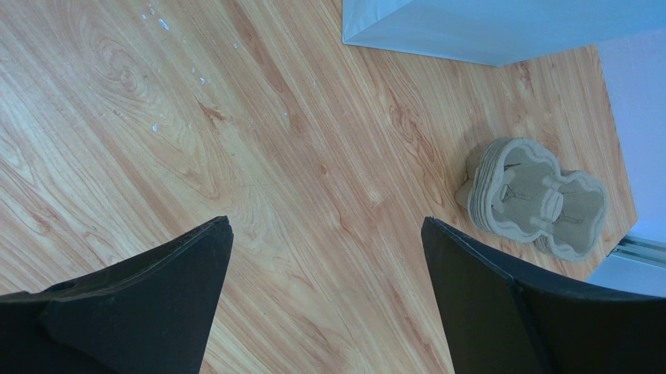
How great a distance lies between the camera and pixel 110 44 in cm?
24.3

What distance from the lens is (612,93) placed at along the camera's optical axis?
0.49 metres

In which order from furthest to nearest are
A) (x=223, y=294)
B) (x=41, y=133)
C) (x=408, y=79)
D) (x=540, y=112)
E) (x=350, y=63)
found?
(x=540, y=112) → (x=408, y=79) → (x=350, y=63) → (x=223, y=294) → (x=41, y=133)

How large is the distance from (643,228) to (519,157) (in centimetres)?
42.1

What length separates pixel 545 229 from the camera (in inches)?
14.93

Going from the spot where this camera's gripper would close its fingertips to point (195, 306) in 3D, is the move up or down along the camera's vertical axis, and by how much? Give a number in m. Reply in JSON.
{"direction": "down", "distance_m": 0.023}

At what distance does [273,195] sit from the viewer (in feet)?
1.01

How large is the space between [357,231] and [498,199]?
18.0 cm

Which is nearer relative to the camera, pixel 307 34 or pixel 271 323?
pixel 307 34

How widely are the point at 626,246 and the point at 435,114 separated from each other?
51.6 centimetres

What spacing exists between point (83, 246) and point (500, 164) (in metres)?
0.37

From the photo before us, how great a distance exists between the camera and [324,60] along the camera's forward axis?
31.2 cm

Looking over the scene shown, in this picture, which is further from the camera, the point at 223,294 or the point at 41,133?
the point at 223,294

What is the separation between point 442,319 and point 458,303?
2.0cm

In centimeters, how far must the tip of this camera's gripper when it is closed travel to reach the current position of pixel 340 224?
19.2

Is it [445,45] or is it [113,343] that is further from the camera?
[445,45]

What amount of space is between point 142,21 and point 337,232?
0.801ft

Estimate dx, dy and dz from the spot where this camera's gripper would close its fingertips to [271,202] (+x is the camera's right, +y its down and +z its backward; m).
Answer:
(-0.052, -0.002, -0.158)

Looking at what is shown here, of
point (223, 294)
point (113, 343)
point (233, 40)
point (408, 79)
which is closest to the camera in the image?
point (113, 343)

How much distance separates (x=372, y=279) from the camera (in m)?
0.36

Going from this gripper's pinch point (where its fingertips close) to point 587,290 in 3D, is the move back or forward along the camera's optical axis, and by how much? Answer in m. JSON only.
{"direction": "back", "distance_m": 0.081}

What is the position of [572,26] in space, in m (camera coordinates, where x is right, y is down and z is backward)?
(0.188, -0.123, -0.256)

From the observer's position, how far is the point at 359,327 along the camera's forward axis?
36.6 centimetres

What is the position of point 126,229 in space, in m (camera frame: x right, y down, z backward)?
(-0.160, 0.034, -0.263)

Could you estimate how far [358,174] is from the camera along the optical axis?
0.34 m

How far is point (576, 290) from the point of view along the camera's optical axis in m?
0.07

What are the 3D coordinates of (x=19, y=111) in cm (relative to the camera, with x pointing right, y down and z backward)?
(-21.1, -5.1, -22.7)
